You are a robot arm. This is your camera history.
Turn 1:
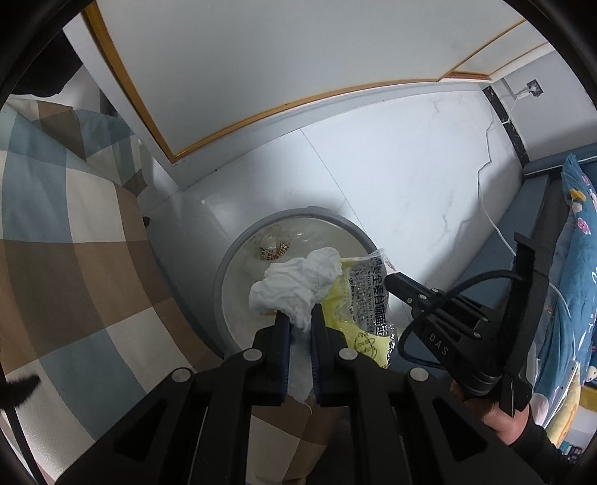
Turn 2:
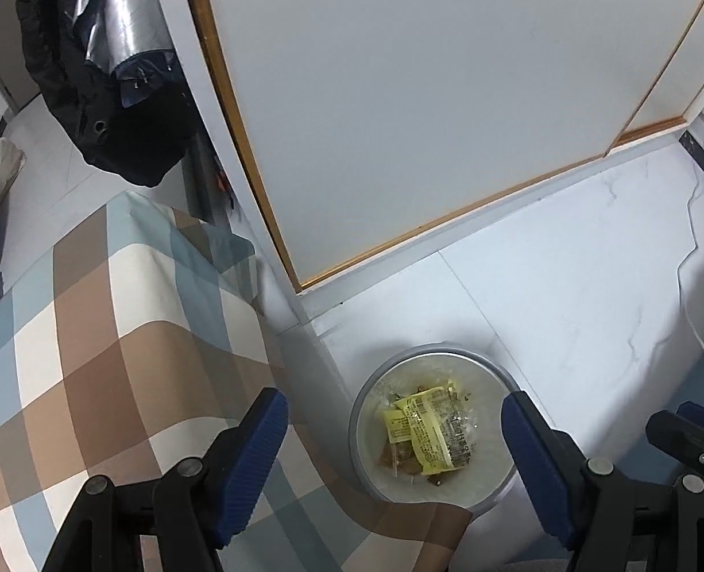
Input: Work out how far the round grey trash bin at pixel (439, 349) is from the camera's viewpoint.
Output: 0.374 metres
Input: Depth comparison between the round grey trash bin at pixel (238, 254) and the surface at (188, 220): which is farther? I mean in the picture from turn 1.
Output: the surface at (188, 220)
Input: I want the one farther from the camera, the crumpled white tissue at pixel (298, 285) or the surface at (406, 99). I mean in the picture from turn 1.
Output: the surface at (406, 99)
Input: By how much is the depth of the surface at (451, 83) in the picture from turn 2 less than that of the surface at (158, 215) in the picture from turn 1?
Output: 0.101 metres
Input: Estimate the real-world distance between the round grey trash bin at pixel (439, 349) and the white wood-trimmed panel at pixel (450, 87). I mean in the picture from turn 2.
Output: 0.280 metres
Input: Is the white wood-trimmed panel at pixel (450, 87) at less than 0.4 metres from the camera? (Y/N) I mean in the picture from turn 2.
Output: Y
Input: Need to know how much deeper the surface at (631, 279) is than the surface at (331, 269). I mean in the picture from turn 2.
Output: 0.113 metres
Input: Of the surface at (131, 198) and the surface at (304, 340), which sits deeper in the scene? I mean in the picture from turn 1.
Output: the surface at (131, 198)
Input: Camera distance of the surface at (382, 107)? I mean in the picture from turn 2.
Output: 0.298 metres
